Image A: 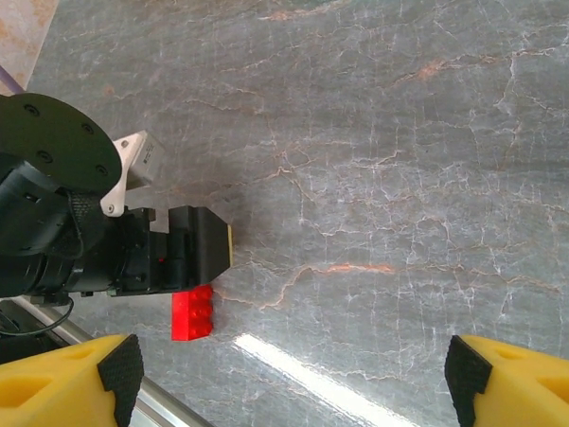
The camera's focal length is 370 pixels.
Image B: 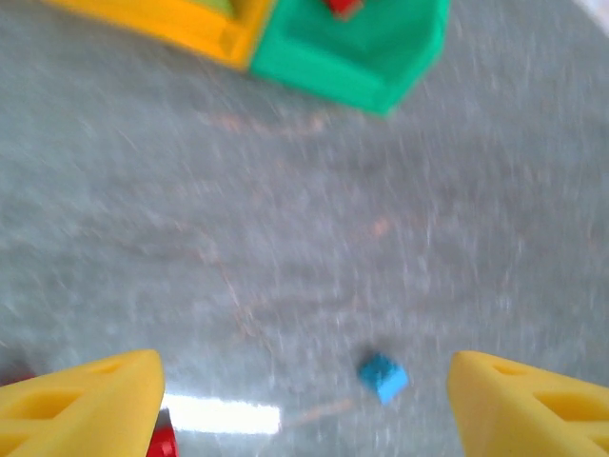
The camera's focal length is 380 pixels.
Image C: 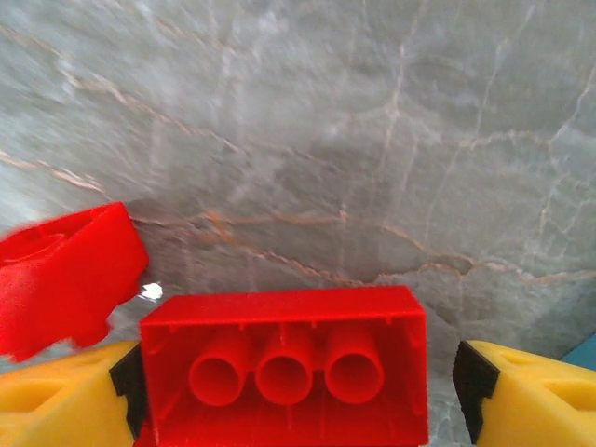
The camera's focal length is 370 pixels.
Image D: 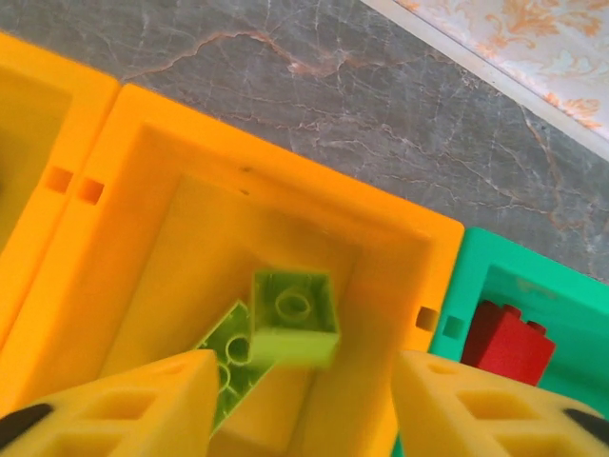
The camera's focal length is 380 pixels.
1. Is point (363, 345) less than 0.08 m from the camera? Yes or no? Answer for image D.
no
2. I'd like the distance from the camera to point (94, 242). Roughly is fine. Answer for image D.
roughly 0.11 m
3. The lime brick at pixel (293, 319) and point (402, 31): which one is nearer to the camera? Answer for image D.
the lime brick at pixel (293, 319)
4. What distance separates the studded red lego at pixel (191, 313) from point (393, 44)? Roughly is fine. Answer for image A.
roughly 0.30 m
